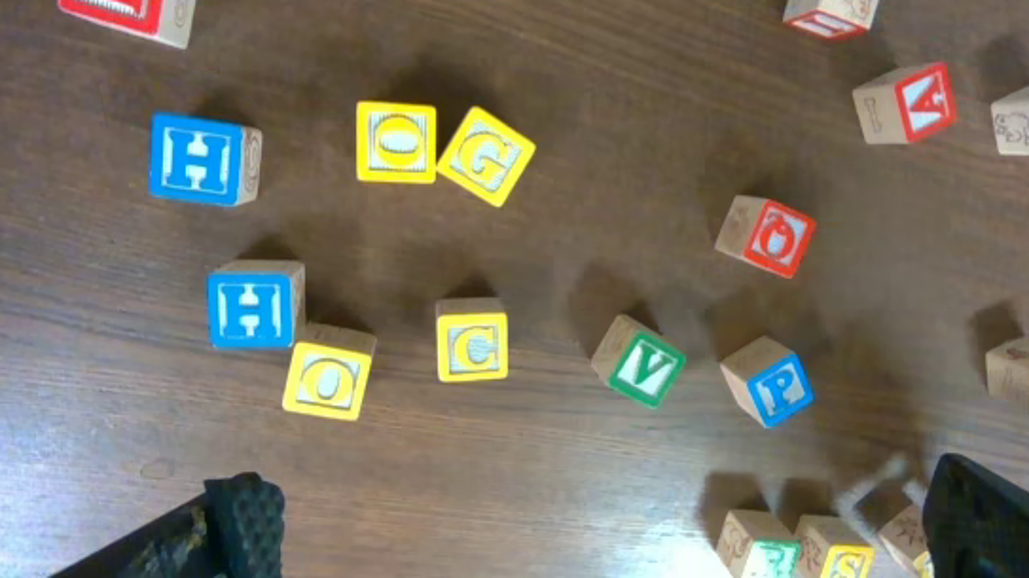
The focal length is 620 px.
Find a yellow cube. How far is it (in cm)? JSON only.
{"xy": [489, 152], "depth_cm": 25.2}
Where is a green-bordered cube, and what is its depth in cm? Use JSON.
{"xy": [635, 361], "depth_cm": 28.8}
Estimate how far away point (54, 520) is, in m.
0.269
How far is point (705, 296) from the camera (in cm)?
32.3
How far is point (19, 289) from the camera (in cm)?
24.8
